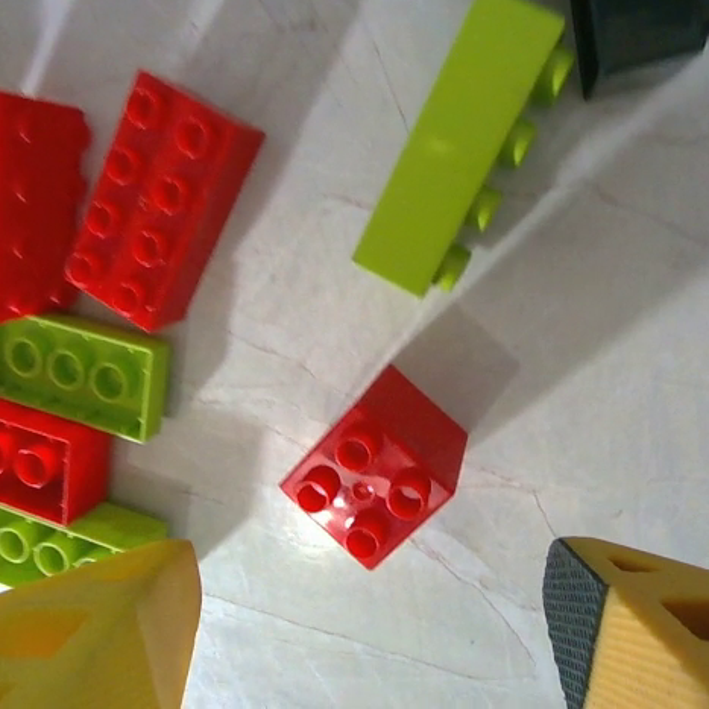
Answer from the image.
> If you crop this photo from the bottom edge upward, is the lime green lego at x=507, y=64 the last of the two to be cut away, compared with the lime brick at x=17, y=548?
yes
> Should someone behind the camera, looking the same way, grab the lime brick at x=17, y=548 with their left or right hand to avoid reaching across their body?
left
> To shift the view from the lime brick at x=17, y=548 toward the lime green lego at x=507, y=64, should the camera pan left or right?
right
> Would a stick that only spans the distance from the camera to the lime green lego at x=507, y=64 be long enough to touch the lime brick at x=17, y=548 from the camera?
no
